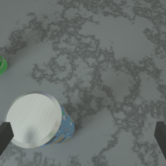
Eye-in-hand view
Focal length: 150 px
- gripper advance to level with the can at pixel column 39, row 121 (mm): 21
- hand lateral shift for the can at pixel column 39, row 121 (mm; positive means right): -43
